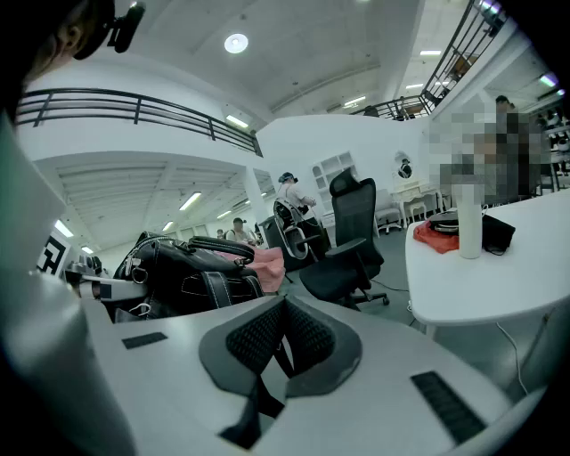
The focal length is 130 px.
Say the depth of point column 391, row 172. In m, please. Around 2.300 meters
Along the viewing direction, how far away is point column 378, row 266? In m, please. Around 0.782 meters
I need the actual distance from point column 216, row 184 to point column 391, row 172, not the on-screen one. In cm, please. Around 436.3 centimeters
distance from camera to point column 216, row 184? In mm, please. Around 3483 millimeters
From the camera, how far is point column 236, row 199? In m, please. Around 5.019 meters
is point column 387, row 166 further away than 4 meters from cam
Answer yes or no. No
